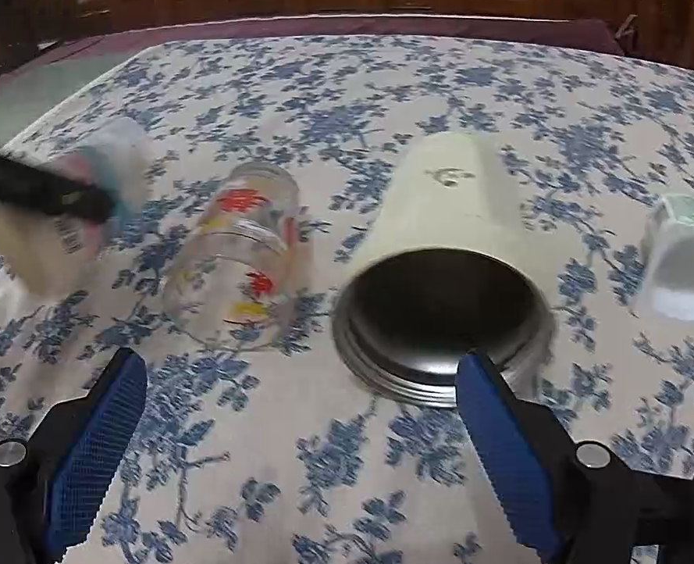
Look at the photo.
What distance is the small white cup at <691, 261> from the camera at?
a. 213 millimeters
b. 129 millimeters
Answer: a.
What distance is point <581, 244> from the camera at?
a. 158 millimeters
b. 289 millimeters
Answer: b.
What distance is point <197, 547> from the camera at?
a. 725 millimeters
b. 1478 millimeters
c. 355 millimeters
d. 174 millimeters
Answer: d.
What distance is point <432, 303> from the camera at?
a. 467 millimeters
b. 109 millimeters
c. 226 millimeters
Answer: c.
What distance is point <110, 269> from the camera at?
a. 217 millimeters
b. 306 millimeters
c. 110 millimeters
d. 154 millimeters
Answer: b.
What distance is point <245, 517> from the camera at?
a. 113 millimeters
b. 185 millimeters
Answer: b.
